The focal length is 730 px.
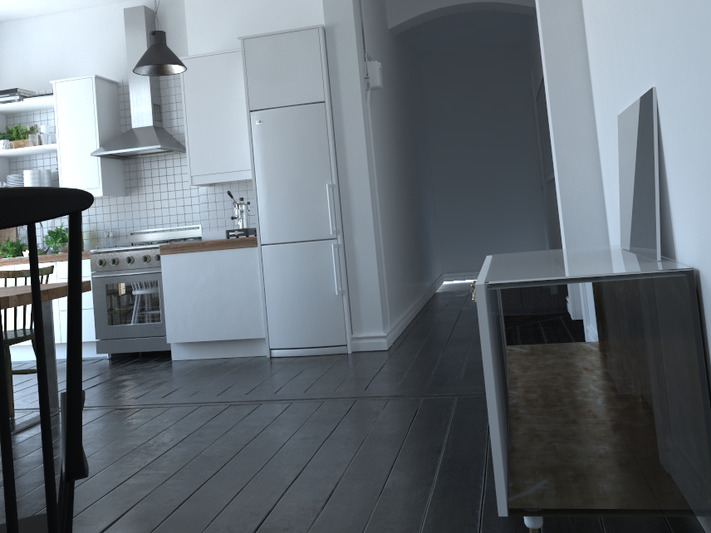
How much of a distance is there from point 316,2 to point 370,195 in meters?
1.82

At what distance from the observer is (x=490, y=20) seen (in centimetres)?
824

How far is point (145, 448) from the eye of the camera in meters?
3.38

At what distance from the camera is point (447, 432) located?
3.24 metres

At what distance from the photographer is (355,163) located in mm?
5245

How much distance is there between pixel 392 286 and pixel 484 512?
3.53 metres

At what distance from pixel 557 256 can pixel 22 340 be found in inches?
148

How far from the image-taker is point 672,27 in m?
1.82

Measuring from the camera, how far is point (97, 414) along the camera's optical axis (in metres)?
4.12

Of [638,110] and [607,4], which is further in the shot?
[607,4]

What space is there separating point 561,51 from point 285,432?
7.33 feet

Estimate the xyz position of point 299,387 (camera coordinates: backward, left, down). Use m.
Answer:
(-4.36, 0.33, 0.69)

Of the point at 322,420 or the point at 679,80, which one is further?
the point at 322,420

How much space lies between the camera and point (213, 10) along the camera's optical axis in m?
6.02

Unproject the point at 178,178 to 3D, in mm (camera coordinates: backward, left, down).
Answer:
(-6354, 1553, -767)

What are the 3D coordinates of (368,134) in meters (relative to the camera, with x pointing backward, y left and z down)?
(-5.36, -0.10, -0.98)

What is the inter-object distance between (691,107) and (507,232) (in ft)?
26.7

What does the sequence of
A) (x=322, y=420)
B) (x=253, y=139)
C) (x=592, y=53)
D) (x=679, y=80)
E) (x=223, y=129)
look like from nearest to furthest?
(x=679, y=80), (x=592, y=53), (x=322, y=420), (x=253, y=139), (x=223, y=129)

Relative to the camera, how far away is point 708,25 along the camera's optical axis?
1.52 m

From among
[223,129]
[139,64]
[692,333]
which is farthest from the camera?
[692,333]

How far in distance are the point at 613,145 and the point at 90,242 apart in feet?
16.3

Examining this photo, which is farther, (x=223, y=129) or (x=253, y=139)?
(x=223, y=129)

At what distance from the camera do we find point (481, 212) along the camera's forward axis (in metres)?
9.83
